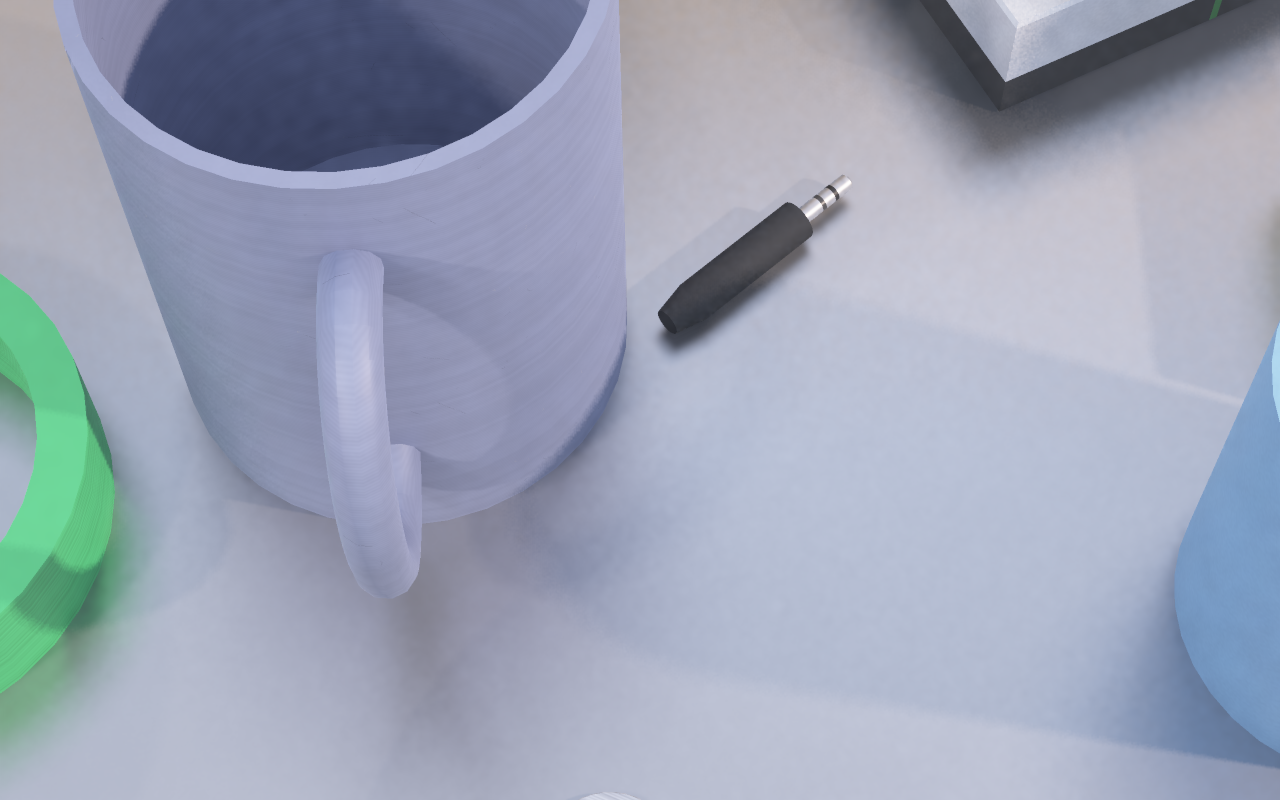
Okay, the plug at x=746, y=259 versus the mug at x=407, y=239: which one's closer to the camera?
The mug.
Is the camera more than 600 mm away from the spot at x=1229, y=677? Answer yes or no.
No.
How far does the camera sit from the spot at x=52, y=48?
497 mm.
